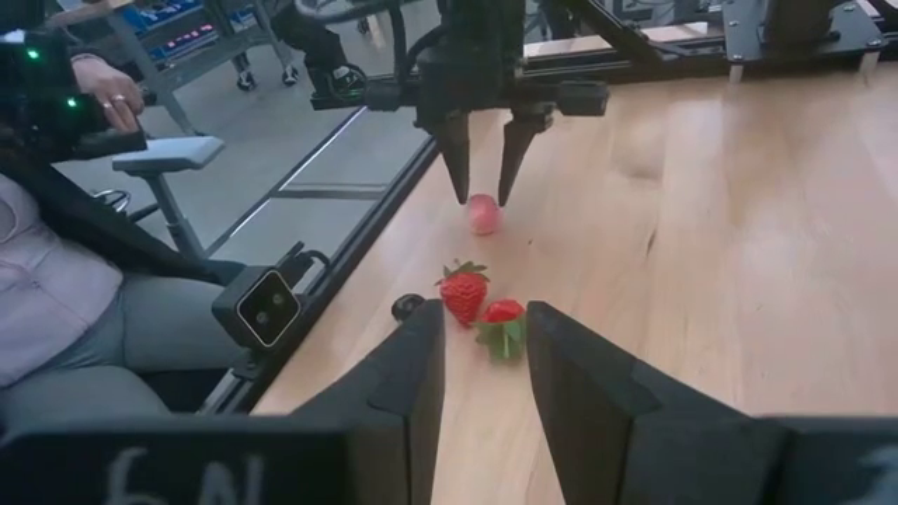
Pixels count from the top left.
**Question:** At what distance from the camera does the strawberry near x=463, y=285 appear? Answer in cm. Roughly is fine.
**Answer:** 30 cm

**Question:** At what distance from the camera does the small pink fruit appear? Answer in cm. Roughly is fine.
**Answer:** 38 cm

**Question:** Next, the distance between the strawberry near x=463, y=285 and the small pink fruit near x=484, y=215. Answer in cm. Roughly is fine.
**Answer:** 9 cm

**Question:** Teleop here, how wide is the strawberry near x=463, y=285 so I can set the jaws? Answer in cm. Roughly is fine.
**Answer:** 3 cm

